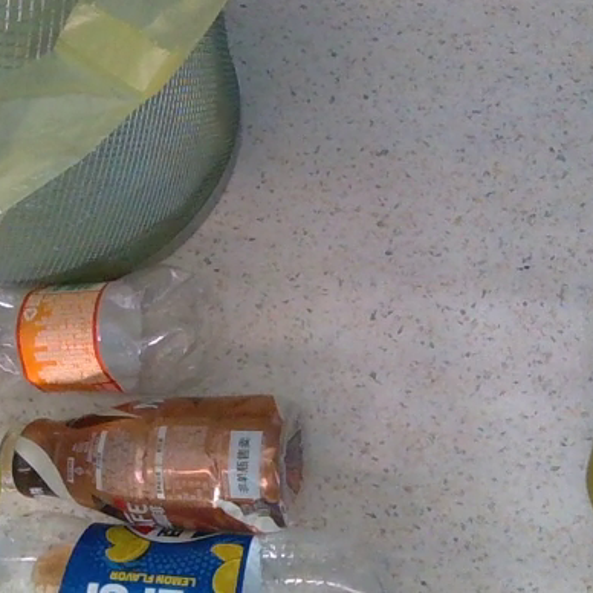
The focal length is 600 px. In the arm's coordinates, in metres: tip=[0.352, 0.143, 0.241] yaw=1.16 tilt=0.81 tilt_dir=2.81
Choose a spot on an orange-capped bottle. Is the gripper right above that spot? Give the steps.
Orange-capped bottle: at (74, 337)
Going straight down, the gripper lands at: (329, 448)
Error right in the picture ≈ -0.115 m
Error up in the picture ≈ 0.050 m
Picture right, in the arm's axes = (cos(yaw), sin(yaw)) = (cos(1.16), sin(1.16)) = (0.399, 0.917)
Picture up, in the arm's axes = (-sin(yaw), cos(yaw)) = (-0.917, 0.399)
Move = error right × picture right + error up × picture up = -0.115 × (0.399, 0.917) + 0.050 × (-0.917, 0.399) = (-0.092, -0.086) m
New position = tip + move = (0.352, 0.143) + (-0.092, -0.086) = (0.260, 0.057) m
Length of the move = √((-0.092)² + (-0.086)²) = 0.126 m
Lined up (within 0.02 m)? 0.126 ≥ 0.02, so no
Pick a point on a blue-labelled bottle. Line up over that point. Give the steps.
Blue-labelled bottle: at (158, 566)
Going straight down, the gripper lands at: (329, 448)
Error right in the picture ≈ -0.072 m
Error up in the picture ≈ -0.045 m
Picture right, in the arm's axes = (cos(yaw), sin(yaw)) = (cos(1.16), sin(1.16)) = (0.399, 0.917)
Picture up, in the arm's axes = (-sin(yaw), cos(yaw)) = (-0.917, 0.399)
Move = error right × picture right + error up × picture up = -0.072 × (0.399, 0.917) + (-0.045) × (-0.917, 0.399) = (0.013, -0.084) m
New position = tip + move = (0.352, 0.143) + (0.013, -0.084) = (0.365, 0.059) m
Length of the move = √(0.013² + (-0.084)²) = 0.085 m
Lined up before moving (within 0.02 m)? 0.085 ≥ 0.02, so no
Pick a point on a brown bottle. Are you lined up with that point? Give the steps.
Brown bottle: at (158, 456)
Going straight down, the gripper lands at: (329, 448)
Error right in the picture ≈ -0.072 m
Error up in the picture ≈ -0.002 m
Picture right, in the arm's axes = (cos(yaw), sin(yaw)) = (cos(1.16), sin(1.16)) = (0.399, 0.917)
Picture up, in the arm's axes = (-sin(yaw), cos(yaw)) = (-0.917, 0.399)
Move = error right × picture right + error up × picture up = -0.072 × (0.399, 0.917) + (-0.002) × (-0.917, 0.399) = (-0.027, -0.067) m
New position = tip + move = (0.352, 0.143) + (-0.027, -0.067) = (0.325, 0.076) m
Length of the move = √((-0.027)² + (-0.067)²) = 0.072 m
Lined up (within 0.02 m)? 0.072 ≥ 0.02, so no
